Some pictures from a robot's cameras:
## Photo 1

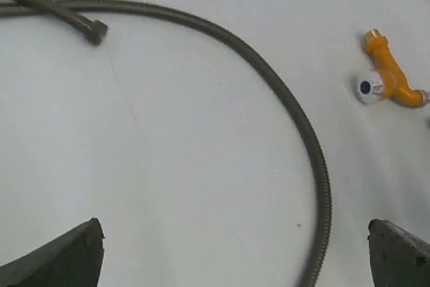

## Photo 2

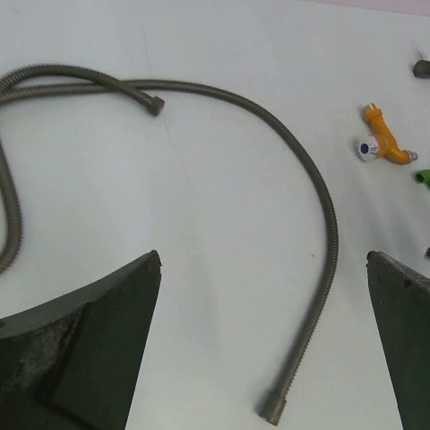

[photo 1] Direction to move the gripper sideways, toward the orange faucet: right.
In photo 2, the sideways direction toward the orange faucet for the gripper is right.
